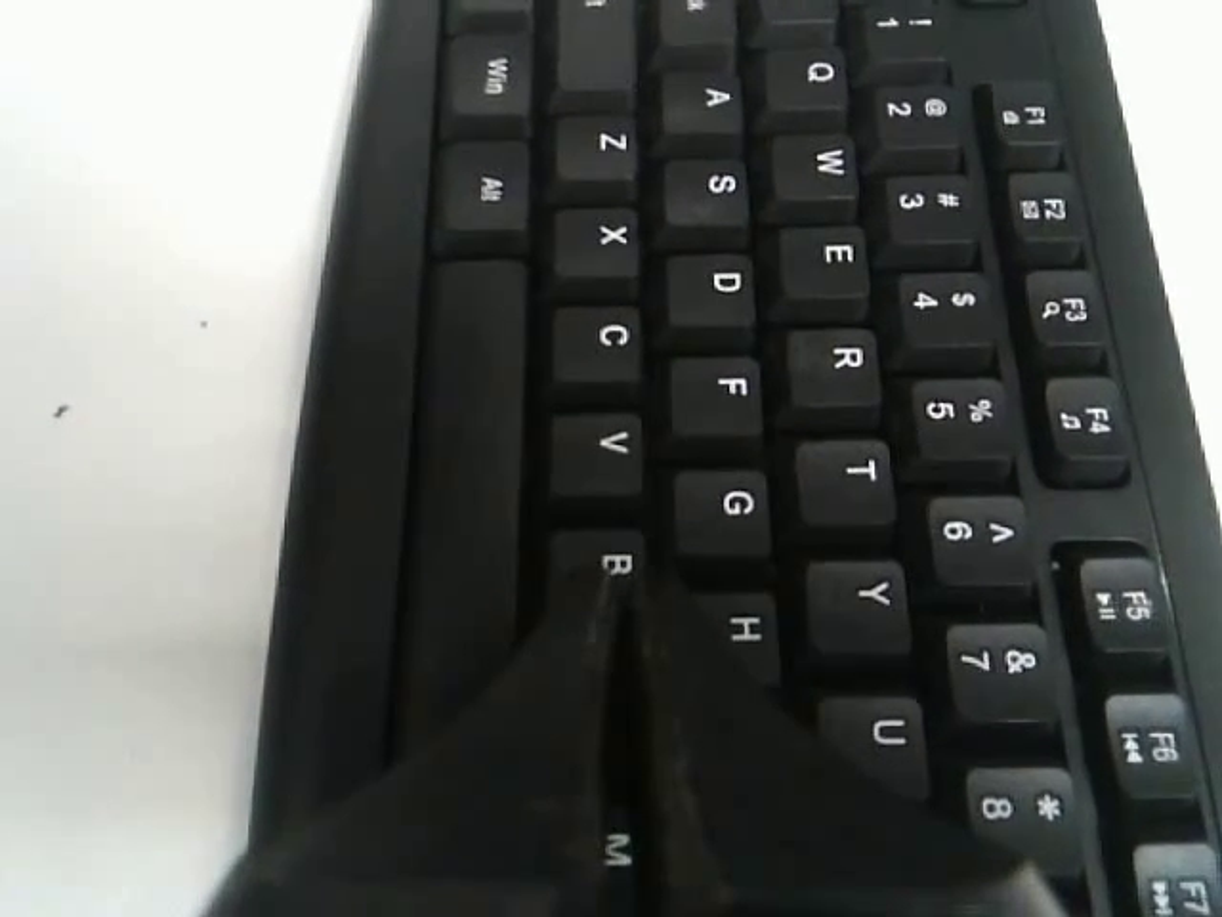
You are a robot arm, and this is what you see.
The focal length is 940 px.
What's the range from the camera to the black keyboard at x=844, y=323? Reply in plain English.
It's roughly 0.156 metres from the lens.
